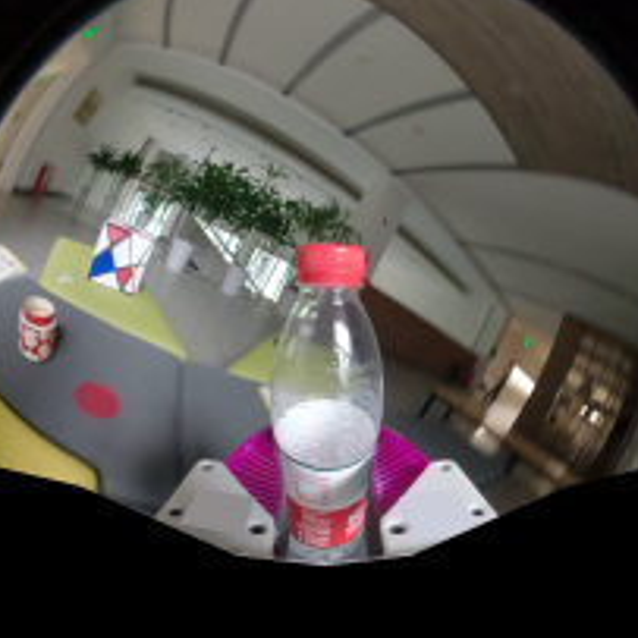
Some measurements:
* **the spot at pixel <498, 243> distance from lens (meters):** 4.23
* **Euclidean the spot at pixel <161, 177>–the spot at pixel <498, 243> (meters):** 6.87
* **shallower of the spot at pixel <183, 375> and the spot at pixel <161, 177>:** spot at pixel <183, 375>
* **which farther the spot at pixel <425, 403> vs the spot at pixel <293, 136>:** spot at pixel <293, 136>
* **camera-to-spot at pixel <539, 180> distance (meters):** 2.07
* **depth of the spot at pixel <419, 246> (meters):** 6.95
